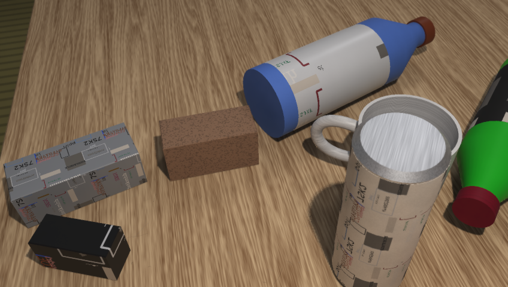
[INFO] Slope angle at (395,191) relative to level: 90 degrees
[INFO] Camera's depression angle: 46 degrees
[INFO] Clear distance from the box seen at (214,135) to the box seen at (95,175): 2.0 cm
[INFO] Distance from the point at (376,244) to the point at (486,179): 12.3 cm
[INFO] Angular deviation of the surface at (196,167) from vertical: 0 degrees
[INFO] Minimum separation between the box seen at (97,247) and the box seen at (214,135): 7.2 cm
